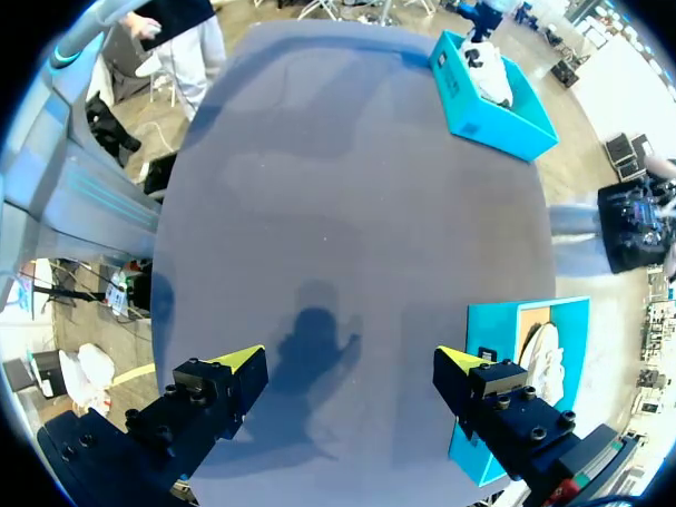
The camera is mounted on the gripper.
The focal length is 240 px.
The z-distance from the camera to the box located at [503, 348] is 28.1 centimetres.
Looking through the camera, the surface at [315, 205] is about 41.8 centimetres away.
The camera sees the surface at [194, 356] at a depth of 35.3 centimetres.
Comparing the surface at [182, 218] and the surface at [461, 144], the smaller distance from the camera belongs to the surface at [182, 218].
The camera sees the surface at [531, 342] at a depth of 36.6 centimetres.
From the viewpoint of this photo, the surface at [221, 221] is 40.2 centimetres away.
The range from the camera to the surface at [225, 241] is 39.6 centimetres.
